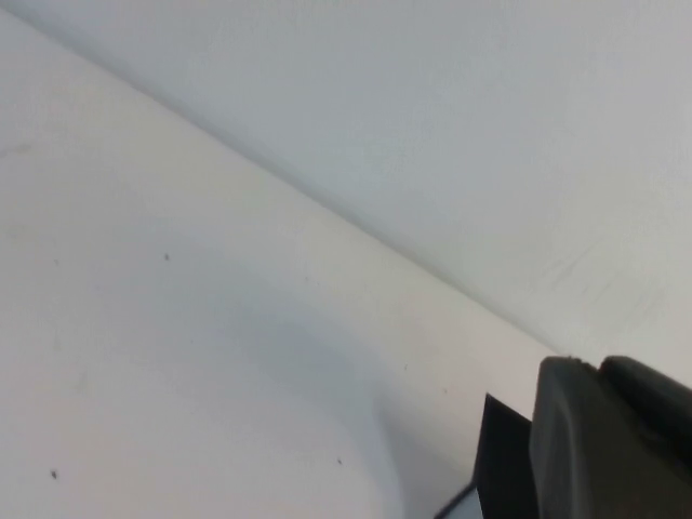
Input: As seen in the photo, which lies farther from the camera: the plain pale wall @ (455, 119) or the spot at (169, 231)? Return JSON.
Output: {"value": "plain pale wall @ (455, 119)"}
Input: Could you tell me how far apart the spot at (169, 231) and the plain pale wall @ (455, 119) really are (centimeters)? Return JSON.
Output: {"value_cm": 35.3}
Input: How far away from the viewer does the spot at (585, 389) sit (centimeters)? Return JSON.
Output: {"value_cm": 9.5}
